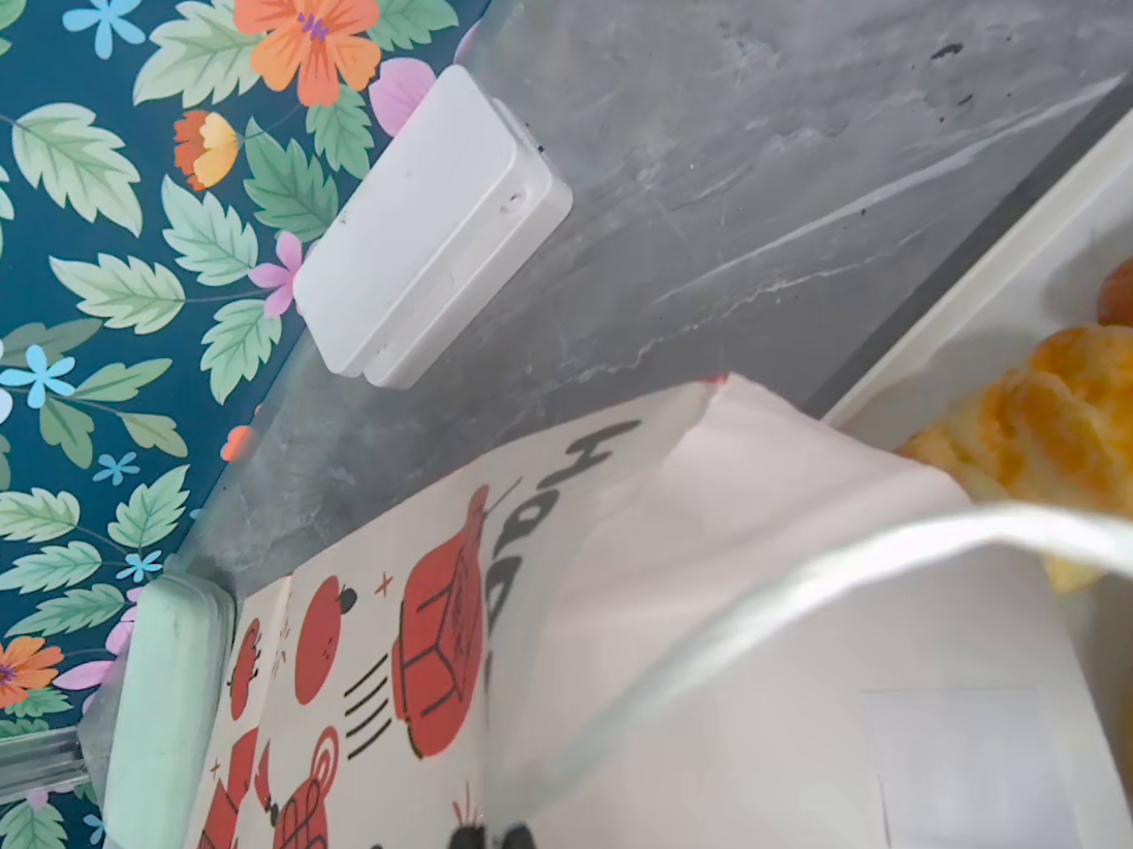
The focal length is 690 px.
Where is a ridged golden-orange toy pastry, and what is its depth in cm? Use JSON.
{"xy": [1098, 431], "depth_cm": 18.1}
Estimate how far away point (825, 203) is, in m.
0.272
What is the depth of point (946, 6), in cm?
25.2
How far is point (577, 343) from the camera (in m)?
0.333
